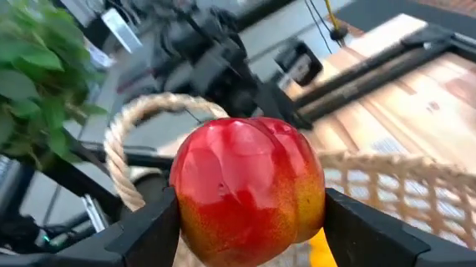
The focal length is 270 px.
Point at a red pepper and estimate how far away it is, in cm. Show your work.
Position in the image: (248, 182)
Endpoints: (233, 118), (266, 261)
Apparent size = sqrt((266 - 233)^2 + (261 - 118)^2) = 147 px
True size: about 5.1 cm
Depth = focal length * true size / apparent size = 270 * 5.1 / 147 = 9.4 cm
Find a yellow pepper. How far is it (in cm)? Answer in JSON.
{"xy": [324, 266], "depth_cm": 27.0}
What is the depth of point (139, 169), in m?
0.529
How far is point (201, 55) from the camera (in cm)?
33.8
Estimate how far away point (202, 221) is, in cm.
8.9
